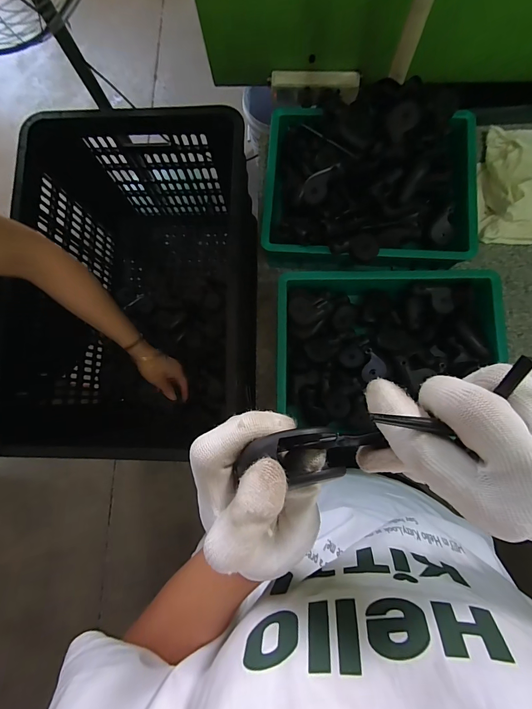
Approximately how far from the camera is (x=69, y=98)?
1.549m

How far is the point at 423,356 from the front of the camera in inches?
20.84

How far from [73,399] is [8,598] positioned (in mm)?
1149

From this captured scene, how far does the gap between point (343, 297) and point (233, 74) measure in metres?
0.499

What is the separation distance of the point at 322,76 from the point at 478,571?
79.7 cm

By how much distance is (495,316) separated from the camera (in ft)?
1.674

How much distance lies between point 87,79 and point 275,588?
1.204 meters

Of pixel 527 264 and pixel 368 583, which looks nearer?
pixel 368 583

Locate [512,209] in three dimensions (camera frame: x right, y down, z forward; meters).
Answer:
(0.403, -0.238, 0.552)

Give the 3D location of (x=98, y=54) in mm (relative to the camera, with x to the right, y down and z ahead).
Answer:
(-750, -1343, 1484)

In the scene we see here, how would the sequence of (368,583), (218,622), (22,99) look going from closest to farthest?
(368,583) → (218,622) → (22,99)

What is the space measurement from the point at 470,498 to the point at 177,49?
6.821ft

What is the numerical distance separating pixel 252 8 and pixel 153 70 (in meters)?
1.264

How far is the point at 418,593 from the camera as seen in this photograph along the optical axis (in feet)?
0.734

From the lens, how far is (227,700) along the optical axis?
18.8cm

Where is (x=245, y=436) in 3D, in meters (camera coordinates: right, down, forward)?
(-0.010, 0.039, 0.163)

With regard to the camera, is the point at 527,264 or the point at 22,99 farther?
the point at 22,99

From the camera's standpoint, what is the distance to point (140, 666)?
0.819 ft

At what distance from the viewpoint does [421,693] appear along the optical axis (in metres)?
0.179

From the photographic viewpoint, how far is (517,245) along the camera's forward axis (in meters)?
0.608

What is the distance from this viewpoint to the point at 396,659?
0.193 meters

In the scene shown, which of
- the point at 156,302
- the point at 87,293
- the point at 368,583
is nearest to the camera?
the point at 368,583

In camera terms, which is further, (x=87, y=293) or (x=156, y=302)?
(x=156, y=302)
